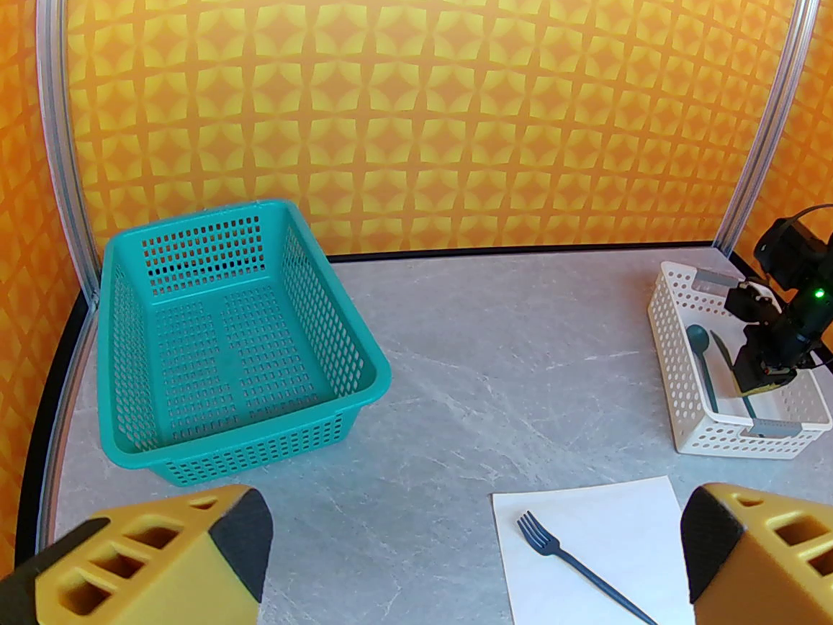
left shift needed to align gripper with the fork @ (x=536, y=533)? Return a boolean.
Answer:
False
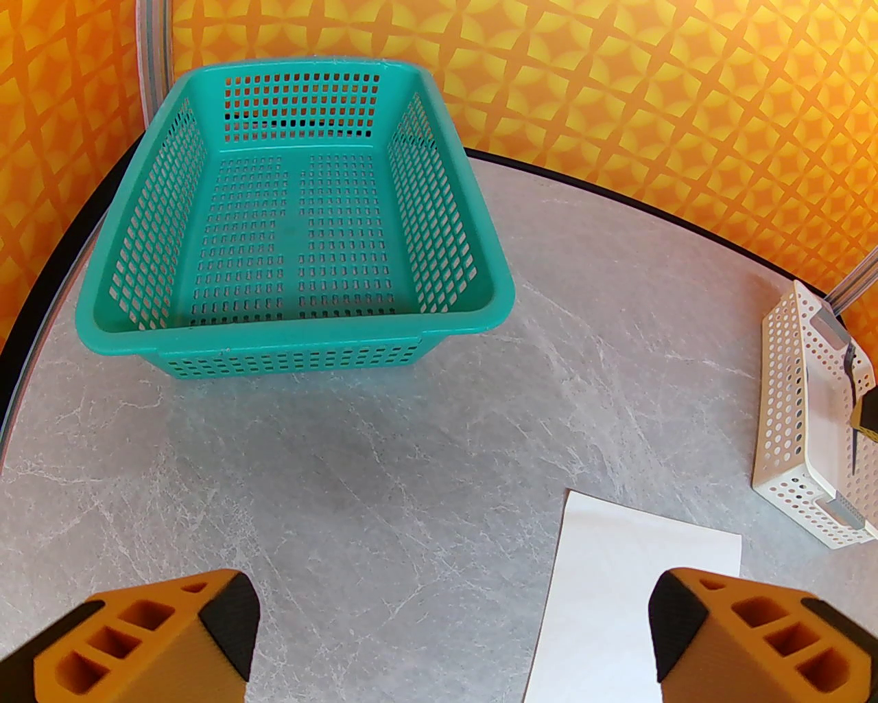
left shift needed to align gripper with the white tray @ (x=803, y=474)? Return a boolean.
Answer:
False
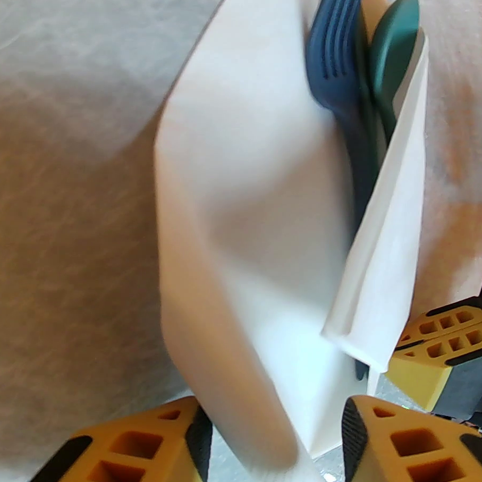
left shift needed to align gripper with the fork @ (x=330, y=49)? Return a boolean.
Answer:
False
